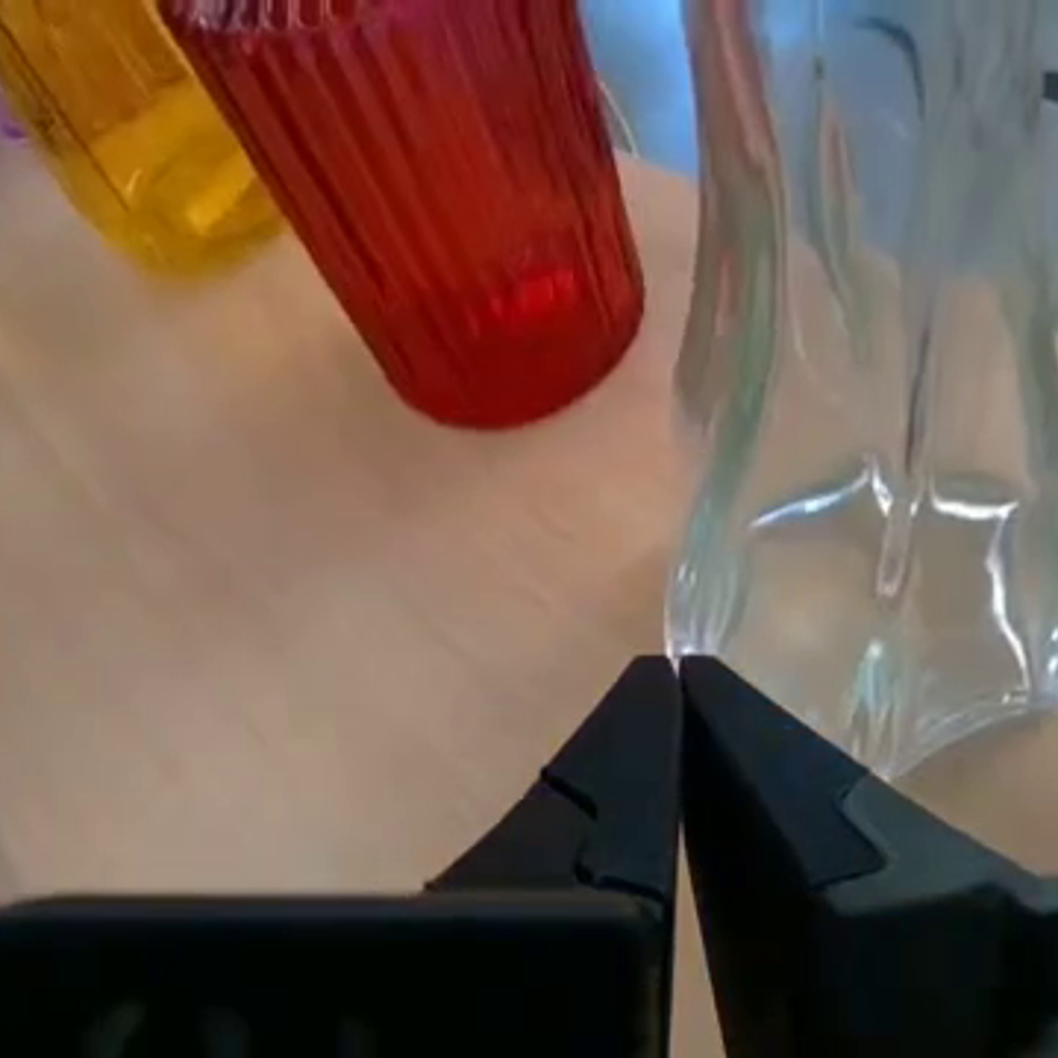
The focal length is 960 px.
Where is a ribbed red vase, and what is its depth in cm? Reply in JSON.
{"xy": [409, 104], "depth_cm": 13.7}
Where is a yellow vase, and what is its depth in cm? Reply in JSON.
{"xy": [110, 101], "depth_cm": 21.3}
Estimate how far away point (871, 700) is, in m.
0.143
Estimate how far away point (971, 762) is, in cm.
13.8
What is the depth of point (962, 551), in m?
0.147
